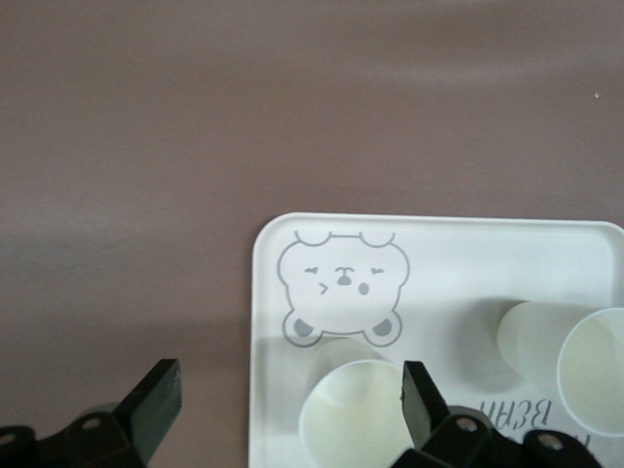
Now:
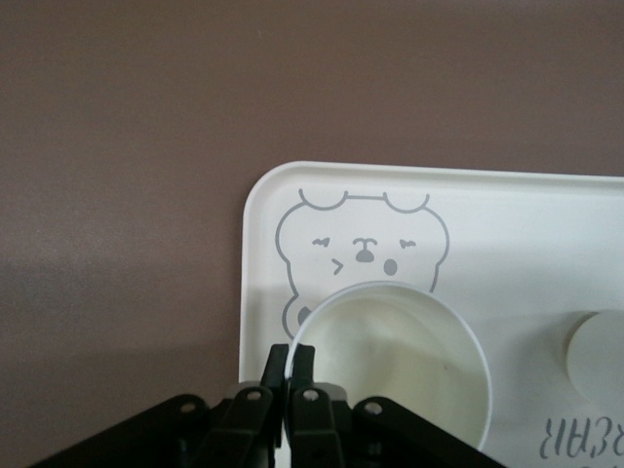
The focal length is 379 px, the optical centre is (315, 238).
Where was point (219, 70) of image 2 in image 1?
[234, 139]
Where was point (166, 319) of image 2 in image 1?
[198, 327]
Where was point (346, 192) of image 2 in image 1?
[330, 232]
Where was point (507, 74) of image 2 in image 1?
[461, 135]
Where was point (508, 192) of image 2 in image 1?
[457, 230]
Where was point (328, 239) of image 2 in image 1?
[316, 268]
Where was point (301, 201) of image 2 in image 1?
[296, 239]
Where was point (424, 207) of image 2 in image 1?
[391, 242]
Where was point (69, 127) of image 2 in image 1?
[124, 186]
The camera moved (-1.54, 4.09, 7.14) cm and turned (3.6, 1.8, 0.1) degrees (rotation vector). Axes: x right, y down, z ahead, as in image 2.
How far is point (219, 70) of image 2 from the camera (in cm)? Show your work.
Same point in image 1: (234, 139)
Lens distortion: small
With the camera's turn undone = (234, 139) rotated by (-3.6, -1.8, -0.1) degrees = (223, 164)
Parallax in y = 164 - 70 = 94 px
Pixels from centre = 164 - 238 = -74 px
Depth = (focal length × move down - pixels from centre × move ahead) / parallax = (379 × 4.09 - (-74) × 7.14) / 94 = (1550.11 - (-528.36)) / 94 = 2078.47 / 94 = 22.1 cm
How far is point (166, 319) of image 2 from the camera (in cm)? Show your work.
Same point in image 1: (198, 327)
Lens distortion: small
With the camera's turn undone = (198, 327) rotated by (-3.6, -1.8, -0.1) degrees = (183, 354)
Parallax in y = 354 - 319 = 35 px
Pixels from centre = 354 - 238 = 116 px
Depth = (focal length × move down - pixels from centre × move ahead) / parallax = (379 × 4.09 - 116 × 7.14) / 35 = (1550.11 - 828.24) / 35 = 721.87 / 35 = 20.6 cm
